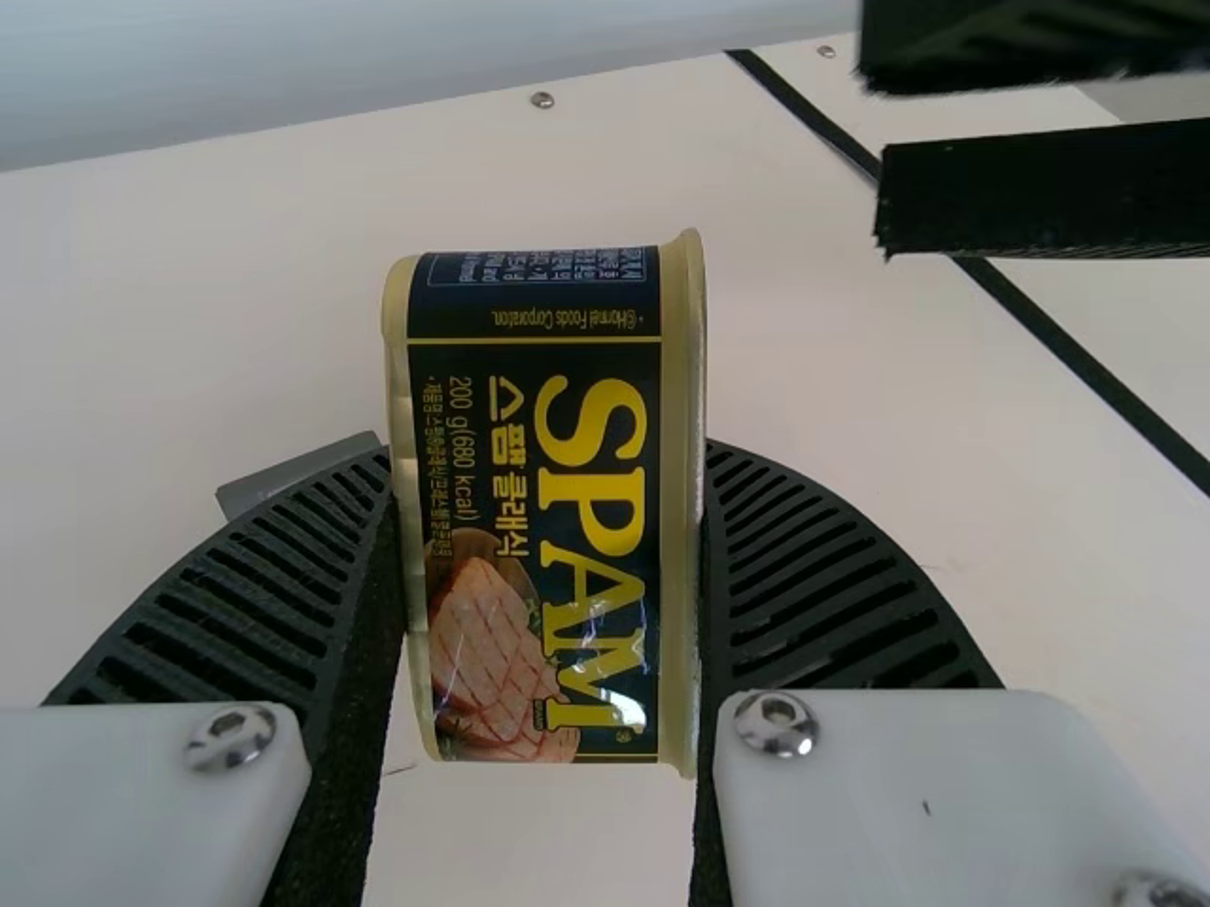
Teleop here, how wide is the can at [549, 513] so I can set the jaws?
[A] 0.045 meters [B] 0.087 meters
[A] 0.045 meters
